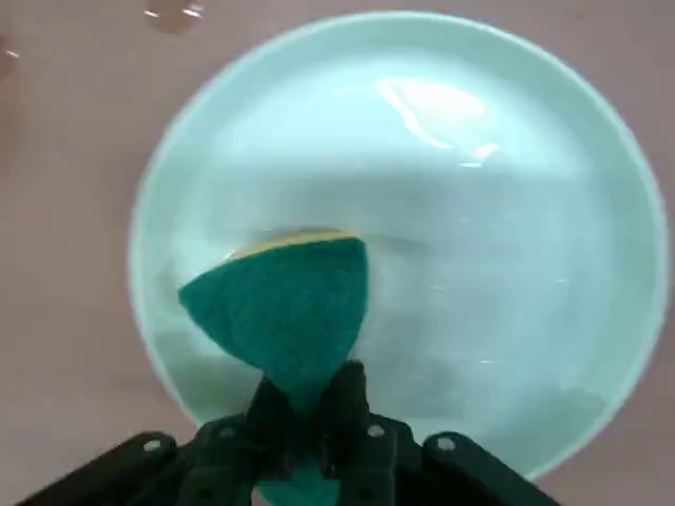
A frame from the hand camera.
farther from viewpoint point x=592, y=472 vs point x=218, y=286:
point x=592, y=472
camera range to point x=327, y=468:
11 centimeters
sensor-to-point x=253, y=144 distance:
15 centimeters
